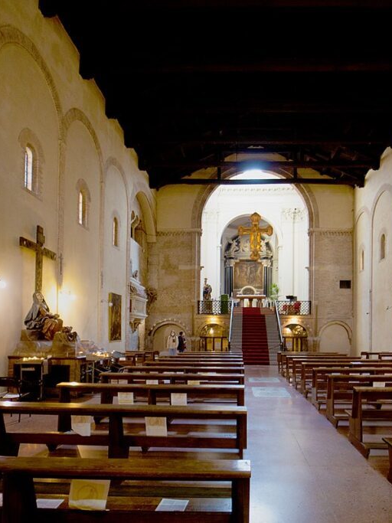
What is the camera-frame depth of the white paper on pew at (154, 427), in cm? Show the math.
Edges: (145, 426), (167, 426)
Actual size across the line of sight ≈ 19.1 cm
Apparent size = 167 - 145 = 22 px
Focal length ≈ 520 px
Distance = focal length * actual size / apparent size = 520 * 19.1 / 22 = 451.5 cm
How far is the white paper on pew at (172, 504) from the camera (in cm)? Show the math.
Edges: (158, 504), (187, 506)
Actual size across the line of sight ≈ 19.9 cm
Apparent size = sqrt((187 - 158)^2 + (506 - 504)^2) = 29 px
Distance = focal length * actual size / apparent size = 520 * 19.9 / 29 = 356.8 cm
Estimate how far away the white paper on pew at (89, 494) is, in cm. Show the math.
Edges: (68, 494), (108, 494)
Actual size across the line of sight ≈ 19.4 cm
Apparent size = 108 - 68 = 40 px
Distance = focal length * actual size / apparent size = 520 * 19.4 / 40 = 252.2 cm
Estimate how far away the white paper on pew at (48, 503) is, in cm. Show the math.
Edges: (36, 501), (64, 502)
Actual size across the line of sight ≈ 16.0 cm
Apparent size = sqrt((64 - 36)^2 + (502 - 501)^2) = 28 px
Distance = focal length * actual size / apparent size = 520 * 16.0 / 28 = 297.1 cm
